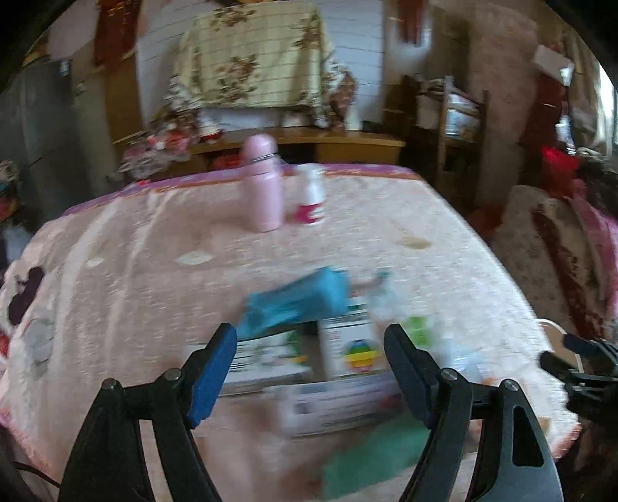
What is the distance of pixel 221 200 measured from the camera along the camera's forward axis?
20.51 inches

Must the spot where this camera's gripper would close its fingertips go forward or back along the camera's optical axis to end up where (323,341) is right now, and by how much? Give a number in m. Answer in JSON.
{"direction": "forward", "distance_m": 0.093}

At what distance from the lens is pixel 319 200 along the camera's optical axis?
1.332 ft

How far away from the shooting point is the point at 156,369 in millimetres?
219

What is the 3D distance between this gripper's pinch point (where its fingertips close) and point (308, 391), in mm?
90

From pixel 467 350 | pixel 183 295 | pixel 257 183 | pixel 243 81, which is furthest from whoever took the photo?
pixel 243 81

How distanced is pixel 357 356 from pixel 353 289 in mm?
122

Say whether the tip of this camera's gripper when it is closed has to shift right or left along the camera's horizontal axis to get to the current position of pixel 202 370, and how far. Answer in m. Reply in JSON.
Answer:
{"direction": "left", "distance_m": 0.039}

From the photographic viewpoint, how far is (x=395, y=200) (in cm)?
52.5

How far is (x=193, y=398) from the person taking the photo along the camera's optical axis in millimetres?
63

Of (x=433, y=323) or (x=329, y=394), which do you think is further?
(x=433, y=323)

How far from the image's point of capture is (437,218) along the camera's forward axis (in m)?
0.47

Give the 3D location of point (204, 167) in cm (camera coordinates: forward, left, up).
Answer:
(124.3, 63.0, 59.3)

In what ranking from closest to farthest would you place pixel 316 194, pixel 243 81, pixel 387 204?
pixel 316 194, pixel 387 204, pixel 243 81

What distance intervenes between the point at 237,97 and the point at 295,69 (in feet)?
1.31

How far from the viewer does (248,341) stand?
21.8 cm

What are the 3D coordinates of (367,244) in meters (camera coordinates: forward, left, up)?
(0.395, -0.099, 0.035)

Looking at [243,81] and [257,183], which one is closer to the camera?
[257,183]

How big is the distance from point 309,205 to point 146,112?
1.71m

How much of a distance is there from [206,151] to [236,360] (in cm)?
136.1

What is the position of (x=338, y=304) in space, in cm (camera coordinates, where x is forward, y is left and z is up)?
(24.0, -3.0, -4.0)

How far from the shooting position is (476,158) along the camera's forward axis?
1.16 meters

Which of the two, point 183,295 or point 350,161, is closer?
point 183,295

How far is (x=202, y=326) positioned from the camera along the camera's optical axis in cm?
27.1

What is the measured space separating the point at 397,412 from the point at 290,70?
5.266ft

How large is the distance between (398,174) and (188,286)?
65.3cm

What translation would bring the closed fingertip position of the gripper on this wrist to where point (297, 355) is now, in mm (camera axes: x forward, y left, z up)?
(78, 10, -49)
